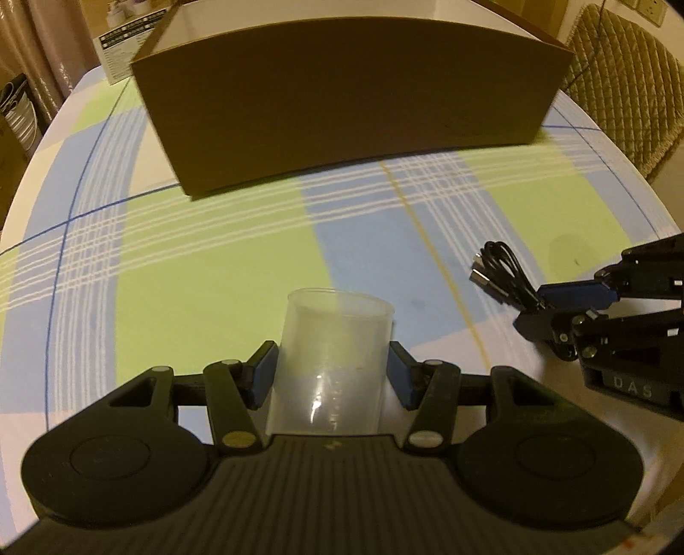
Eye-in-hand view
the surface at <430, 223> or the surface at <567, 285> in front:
The surface at <567, 285>.
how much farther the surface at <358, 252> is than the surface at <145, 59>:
8.1 cm.
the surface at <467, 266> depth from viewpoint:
19.7 cm.
